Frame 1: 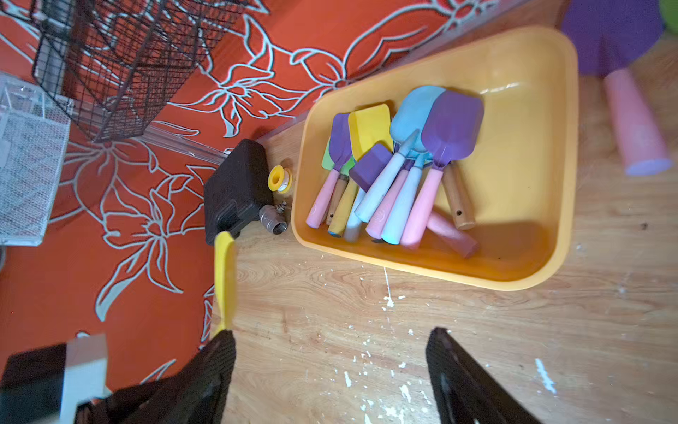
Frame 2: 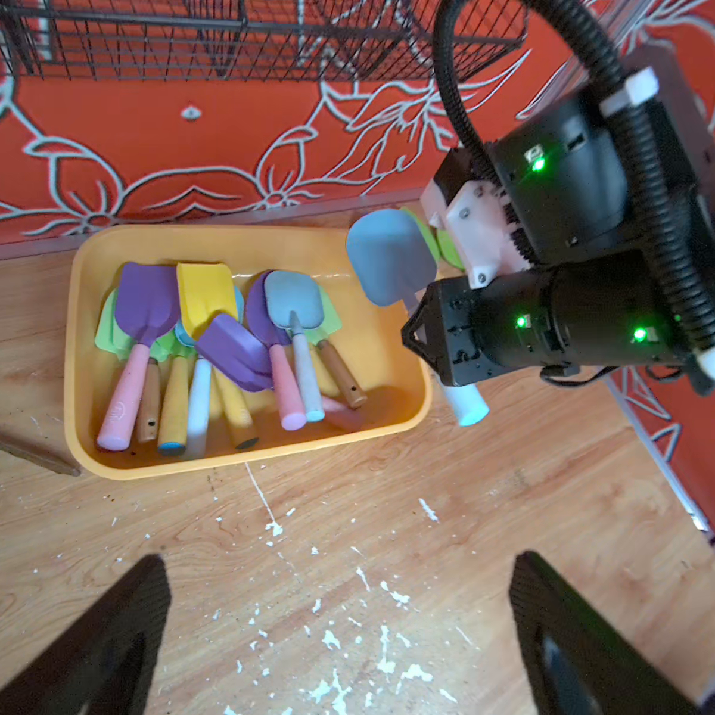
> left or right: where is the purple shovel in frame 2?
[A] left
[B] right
A
